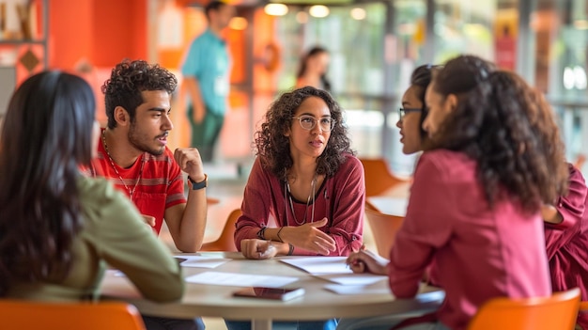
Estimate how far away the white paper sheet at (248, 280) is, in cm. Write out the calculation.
Edge pixels: (188, 276), (289, 283)
Physical span ≈ 29.4 cm
Span in pixels = √((289 − 188)² + (283 − 276)²) = 101 px
Focal length ≈ 870 px
Distance = focal length × physical span ÷ span in pixels = 870 × 29.4 ÷ 101 = 253.2 cm
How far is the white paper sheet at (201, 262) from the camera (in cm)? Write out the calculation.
Edge pixels: (175, 257), (226, 259)
Physical span ≈ 16.5 cm
Span in pixels = √((226 − 175)² + (259 − 257)²) = 51 px
Distance = focal length × physical span ÷ span in pixels = 870 × 16.5 ÷ 51 = 281.5 cm
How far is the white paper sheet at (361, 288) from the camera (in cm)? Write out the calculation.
Edge pixels: (325, 289), (390, 291)
Physical span ≈ 17.8 cm
Span in pixels = √((390 − 325)² + (291 − 289)²) = 65 px
Distance = focal length × physical span ÷ span in pixels = 870 × 17.8 ÷ 65 = 238.2 cm
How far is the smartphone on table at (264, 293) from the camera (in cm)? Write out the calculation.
Edge pixels: (232, 293), (302, 294)
Physical span ≈ 18.9 cm
Span in pixels = √((302 − 232)² + (294 − 293)²) = 70 px
Distance = focal length × physical span ÷ span in pixels = 870 × 18.9 ÷ 70 = 234.9 cm
